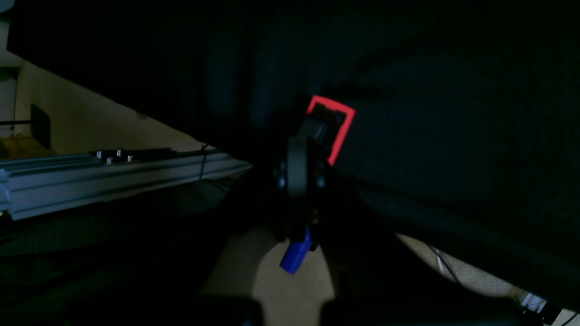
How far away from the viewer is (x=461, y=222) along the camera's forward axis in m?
0.127

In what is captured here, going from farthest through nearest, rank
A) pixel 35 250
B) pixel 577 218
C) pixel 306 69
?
pixel 35 250 > pixel 306 69 > pixel 577 218

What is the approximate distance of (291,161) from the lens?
0.307 ft

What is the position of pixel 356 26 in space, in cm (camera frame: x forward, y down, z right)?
(13.8, -7.8, 3.5)

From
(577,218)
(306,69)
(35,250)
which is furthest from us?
(35,250)

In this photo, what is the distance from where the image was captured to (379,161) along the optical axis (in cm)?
14.2

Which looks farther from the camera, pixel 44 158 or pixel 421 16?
pixel 44 158

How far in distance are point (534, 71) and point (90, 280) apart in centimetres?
46.0

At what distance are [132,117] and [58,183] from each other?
4.476 ft

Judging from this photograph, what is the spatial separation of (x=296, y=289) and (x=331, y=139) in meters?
1.045

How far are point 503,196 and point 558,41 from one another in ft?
0.227

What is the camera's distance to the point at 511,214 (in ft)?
0.382

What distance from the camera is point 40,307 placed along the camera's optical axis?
27.6 centimetres

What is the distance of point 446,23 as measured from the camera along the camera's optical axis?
4.66 inches

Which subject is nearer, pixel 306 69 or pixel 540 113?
pixel 540 113

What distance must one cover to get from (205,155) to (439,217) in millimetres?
481

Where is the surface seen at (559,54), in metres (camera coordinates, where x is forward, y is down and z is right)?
(0.100, -0.047, 0.111)

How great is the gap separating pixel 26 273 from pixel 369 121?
419 mm

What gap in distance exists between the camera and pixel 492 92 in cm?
11.3

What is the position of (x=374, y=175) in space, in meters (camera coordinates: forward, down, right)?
(0.144, 0.006, 0.047)

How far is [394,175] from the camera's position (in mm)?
139

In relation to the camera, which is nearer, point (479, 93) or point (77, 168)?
point (479, 93)

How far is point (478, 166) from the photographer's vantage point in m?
0.120
